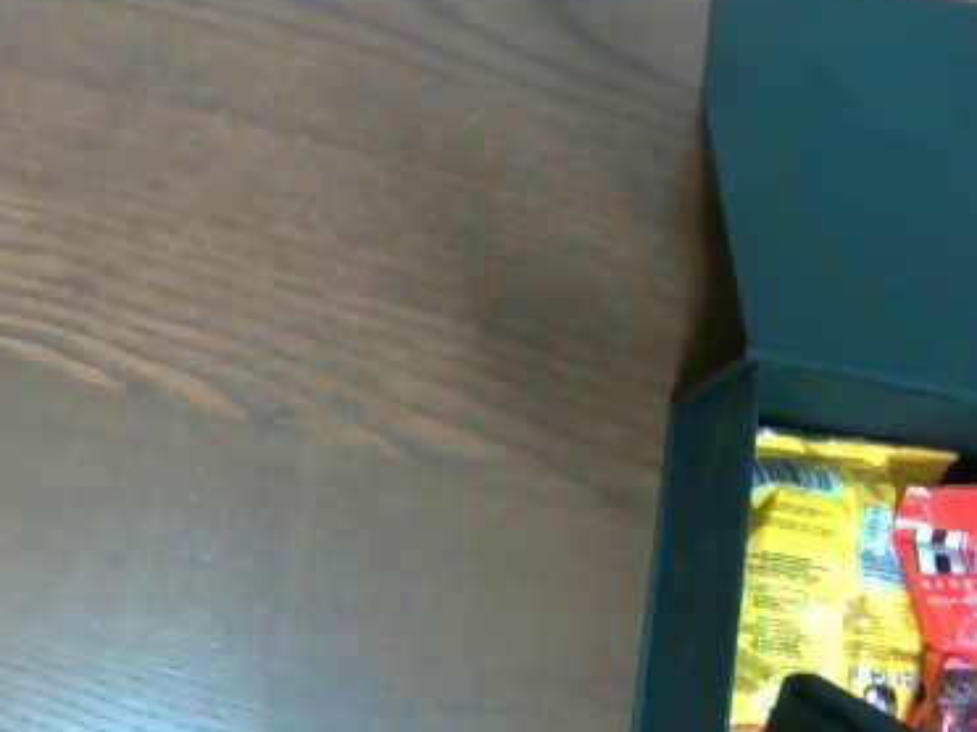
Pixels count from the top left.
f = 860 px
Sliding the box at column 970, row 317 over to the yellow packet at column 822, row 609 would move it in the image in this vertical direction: down.
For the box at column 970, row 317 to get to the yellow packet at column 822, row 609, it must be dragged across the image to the left.
